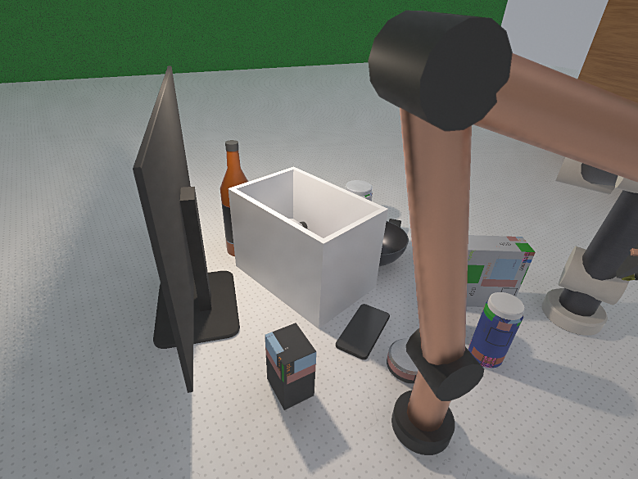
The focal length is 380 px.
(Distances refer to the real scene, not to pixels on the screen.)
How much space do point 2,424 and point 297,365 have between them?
482 millimetres

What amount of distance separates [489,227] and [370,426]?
81.0cm

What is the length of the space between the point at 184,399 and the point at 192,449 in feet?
0.30

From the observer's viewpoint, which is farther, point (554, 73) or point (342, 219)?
point (342, 219)

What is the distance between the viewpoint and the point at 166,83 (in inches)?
27.20

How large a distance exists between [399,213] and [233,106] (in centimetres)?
147.2

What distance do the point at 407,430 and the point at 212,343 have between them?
1.322ft

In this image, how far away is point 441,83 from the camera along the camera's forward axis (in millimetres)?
258

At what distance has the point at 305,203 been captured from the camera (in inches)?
38.53

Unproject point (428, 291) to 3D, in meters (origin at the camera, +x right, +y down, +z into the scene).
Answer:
(0.122, 0.059, 0.419)

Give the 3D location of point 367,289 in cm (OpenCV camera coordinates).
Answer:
(11.5, 12.0, 89.8)

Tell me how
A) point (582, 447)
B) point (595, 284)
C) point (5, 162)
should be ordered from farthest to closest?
point (5, 162), point (595, 284), point (582, 447)

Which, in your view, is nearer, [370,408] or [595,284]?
[370,408]

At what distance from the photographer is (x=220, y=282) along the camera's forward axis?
0.90 m

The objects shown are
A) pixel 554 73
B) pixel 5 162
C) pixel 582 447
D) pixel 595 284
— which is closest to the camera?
pixel 554 73

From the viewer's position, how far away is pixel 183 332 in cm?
53.8

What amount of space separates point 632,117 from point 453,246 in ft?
0.56

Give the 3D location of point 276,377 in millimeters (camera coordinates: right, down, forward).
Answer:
(-72, 232, 634)

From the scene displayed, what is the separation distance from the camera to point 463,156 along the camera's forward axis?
1.037 feet

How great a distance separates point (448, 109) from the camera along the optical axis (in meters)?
0.27

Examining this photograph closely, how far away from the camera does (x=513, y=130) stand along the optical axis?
0.987 feet

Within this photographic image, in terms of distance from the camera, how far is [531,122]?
29.0 centimetres
